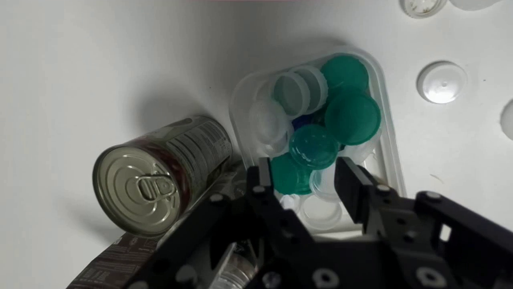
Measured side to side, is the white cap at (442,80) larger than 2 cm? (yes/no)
Yes.
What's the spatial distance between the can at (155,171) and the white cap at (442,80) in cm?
22.7 cm.
